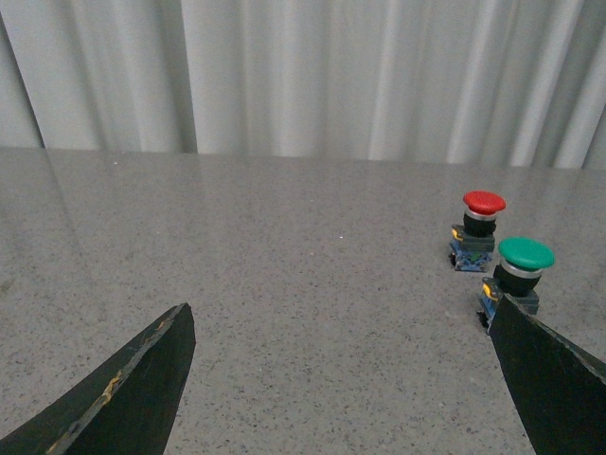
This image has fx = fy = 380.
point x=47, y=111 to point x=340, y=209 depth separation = 17.1 cm
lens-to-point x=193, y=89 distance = 63.9 cm
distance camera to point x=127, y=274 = 37.4 cm
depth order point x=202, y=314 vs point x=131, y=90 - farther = point x=131, y=90
